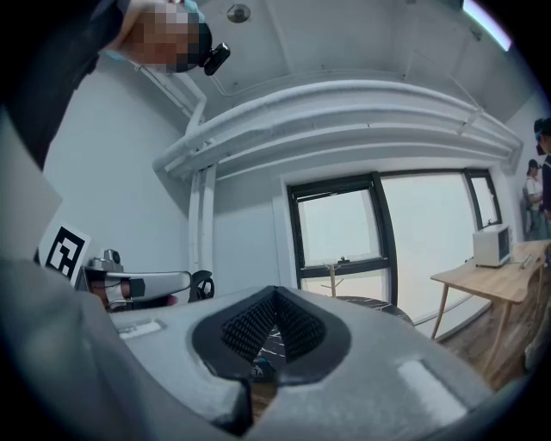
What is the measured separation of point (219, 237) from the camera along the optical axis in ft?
3.889

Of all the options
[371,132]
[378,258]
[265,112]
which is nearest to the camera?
[265,112]

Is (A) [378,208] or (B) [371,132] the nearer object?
(B) [371,132]

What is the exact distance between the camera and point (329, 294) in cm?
113.6

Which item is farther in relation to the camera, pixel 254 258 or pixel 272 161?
pixel 272 161

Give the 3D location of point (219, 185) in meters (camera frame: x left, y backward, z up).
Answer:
(0.616, -1.294, 0.380)

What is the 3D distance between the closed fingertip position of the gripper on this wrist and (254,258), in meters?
0.992

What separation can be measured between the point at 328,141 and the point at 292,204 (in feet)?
2.286

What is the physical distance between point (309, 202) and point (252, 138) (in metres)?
0.839

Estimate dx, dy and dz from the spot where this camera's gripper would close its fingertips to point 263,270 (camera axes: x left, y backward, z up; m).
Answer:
(0.104, -0.902, -0.343)

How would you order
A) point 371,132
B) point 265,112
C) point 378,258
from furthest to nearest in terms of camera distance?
point 378,258 → point 371,132 → point 265,112

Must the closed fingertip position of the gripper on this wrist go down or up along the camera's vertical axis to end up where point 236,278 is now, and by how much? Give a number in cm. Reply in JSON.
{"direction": "down", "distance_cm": 45.4}

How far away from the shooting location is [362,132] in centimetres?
88.7

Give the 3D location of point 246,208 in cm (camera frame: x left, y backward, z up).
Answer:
(27.2, -115.0, 11.8)

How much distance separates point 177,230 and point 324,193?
1555 millimetres

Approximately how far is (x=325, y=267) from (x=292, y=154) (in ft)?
3.618

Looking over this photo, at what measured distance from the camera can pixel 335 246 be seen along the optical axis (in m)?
1.222

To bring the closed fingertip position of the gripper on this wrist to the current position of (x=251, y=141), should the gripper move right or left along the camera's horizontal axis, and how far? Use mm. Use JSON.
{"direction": "left", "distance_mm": 183}

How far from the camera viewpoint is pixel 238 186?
1221mm

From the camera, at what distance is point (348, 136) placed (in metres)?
0.956

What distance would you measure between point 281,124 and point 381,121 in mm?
796

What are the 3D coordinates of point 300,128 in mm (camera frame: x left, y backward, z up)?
(-175, -818, 671)

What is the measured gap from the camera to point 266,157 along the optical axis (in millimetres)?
1186

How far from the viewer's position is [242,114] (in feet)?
2.201

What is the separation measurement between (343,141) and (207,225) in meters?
1.403

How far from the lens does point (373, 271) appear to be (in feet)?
3.433
